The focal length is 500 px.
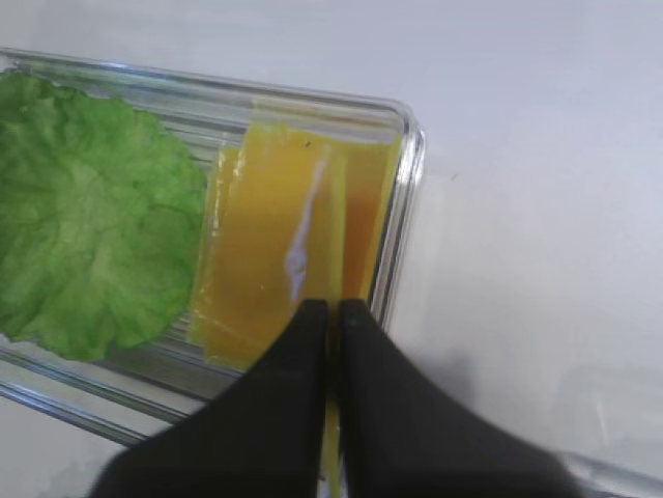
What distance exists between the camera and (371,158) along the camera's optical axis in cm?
17.5

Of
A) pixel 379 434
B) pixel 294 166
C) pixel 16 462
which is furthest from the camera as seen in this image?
pixel 16 462

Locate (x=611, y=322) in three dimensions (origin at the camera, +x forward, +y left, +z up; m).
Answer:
(0.198, -0.108, -0.034)

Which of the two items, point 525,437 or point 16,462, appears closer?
point 525,437

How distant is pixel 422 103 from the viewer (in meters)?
0.219

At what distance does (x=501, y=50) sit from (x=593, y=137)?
5.1 cm

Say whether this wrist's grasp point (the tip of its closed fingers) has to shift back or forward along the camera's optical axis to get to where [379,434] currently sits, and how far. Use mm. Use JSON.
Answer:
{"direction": "back", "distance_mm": 57}

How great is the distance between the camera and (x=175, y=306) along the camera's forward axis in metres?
0.227

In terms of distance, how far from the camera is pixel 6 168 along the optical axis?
222mm

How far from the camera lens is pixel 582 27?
0.201 meters

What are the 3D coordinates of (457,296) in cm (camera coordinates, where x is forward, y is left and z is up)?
(21.5, -5.2, -2.7)

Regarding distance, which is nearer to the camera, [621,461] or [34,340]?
[621,461]

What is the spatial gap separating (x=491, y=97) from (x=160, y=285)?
6.49 inches

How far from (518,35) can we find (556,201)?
7.0 cm

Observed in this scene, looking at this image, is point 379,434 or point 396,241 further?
point 396,241

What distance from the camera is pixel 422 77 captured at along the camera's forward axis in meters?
0.219

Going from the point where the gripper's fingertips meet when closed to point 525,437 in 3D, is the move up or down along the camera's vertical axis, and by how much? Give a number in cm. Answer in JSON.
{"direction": "down", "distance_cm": 5.0}

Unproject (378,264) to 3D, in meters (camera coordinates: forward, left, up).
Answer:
(0.172, -0.015, -0.010)

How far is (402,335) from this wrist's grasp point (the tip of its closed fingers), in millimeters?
108

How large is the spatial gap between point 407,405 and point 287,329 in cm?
3.4

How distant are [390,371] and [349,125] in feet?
0.456

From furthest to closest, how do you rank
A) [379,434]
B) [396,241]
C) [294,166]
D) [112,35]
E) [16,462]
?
1. [16,462]
2. [112,35]
3. [396,241]
4. [294,166]
5. [379,434]

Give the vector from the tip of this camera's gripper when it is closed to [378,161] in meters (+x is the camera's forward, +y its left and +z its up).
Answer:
(0.053, -0.015, 0.058)

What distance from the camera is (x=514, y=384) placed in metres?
0.208

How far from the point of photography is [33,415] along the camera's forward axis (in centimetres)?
28.1

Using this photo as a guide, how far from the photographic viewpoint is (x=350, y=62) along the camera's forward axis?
229mm
